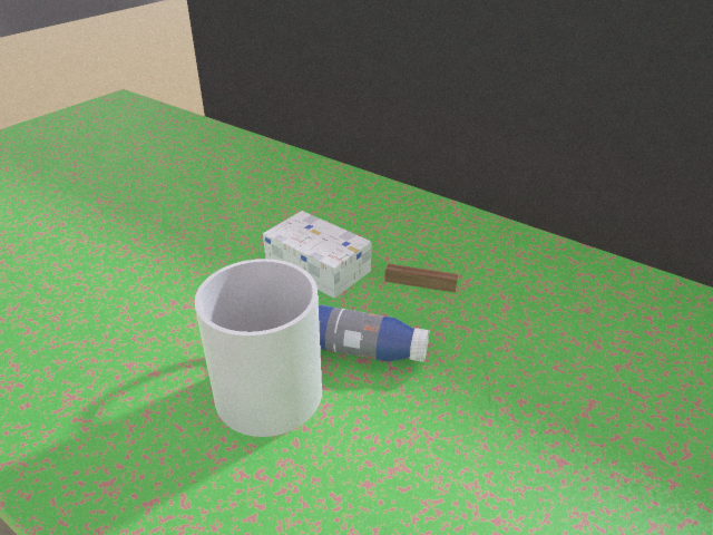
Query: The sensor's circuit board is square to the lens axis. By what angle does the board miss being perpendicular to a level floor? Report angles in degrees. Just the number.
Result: 36
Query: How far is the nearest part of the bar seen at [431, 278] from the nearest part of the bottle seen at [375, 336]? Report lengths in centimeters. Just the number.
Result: 9.3
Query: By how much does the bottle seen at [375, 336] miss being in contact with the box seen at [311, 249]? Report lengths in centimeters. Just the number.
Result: 4.8
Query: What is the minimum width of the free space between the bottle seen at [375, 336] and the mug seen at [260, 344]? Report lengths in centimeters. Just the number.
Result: 1.1
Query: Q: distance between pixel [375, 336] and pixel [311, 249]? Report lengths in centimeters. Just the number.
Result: 14.9
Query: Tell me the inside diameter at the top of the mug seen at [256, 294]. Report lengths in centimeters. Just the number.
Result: 8.8
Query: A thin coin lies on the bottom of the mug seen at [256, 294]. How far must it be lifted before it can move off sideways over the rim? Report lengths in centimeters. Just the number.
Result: 11.2
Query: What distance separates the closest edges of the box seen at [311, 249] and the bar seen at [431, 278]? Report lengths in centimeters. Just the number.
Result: 2.0
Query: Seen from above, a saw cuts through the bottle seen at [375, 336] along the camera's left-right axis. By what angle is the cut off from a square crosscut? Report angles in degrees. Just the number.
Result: 75
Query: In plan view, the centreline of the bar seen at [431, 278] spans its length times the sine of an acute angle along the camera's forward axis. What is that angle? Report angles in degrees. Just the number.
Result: 14
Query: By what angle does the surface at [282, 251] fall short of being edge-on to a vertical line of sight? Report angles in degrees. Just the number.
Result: 0
